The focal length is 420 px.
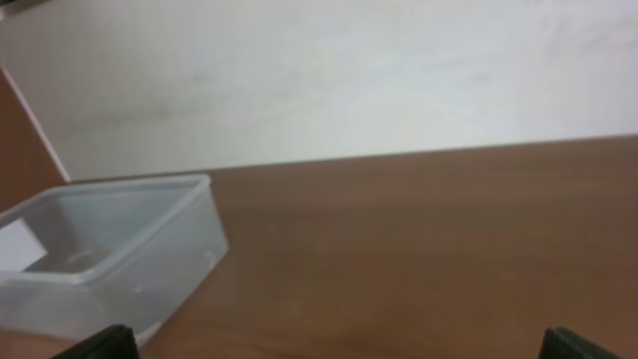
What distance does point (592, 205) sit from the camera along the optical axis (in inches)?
16.11

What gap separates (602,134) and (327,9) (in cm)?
40.6

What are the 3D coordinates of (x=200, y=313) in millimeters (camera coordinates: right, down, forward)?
(-121, 136, 425)

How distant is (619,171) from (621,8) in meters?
0.185

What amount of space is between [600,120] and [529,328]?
13.99 inches

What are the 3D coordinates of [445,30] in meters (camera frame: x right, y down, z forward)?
(0.167, -0.195, 0.546)

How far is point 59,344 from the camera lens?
17.34 inches

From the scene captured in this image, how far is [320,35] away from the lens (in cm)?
61.8

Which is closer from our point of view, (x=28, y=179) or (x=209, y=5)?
(x=209, y=5)

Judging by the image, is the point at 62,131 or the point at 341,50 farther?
the point at 62,131

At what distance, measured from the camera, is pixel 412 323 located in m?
0.335

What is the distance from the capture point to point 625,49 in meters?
0.476

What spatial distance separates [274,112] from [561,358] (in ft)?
2.173

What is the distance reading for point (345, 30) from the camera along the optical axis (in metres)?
0.599

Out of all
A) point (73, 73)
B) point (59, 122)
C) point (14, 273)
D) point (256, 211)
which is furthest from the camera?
point (59, 122)

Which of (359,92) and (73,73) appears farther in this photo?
(73,73)

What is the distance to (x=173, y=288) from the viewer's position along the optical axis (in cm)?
43.2

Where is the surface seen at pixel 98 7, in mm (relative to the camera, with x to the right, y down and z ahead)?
(-389, -305, 758)

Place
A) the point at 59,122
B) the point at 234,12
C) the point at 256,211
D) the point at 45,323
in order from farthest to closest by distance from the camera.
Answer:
the point at 59,122
the point at 234,12
the point at 256,211
the point at 45,323

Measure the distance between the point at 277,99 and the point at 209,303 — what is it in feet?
1.226

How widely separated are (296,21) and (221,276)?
1.247 ft

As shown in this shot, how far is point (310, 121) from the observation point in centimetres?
69.5

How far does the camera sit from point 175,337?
1.310ft
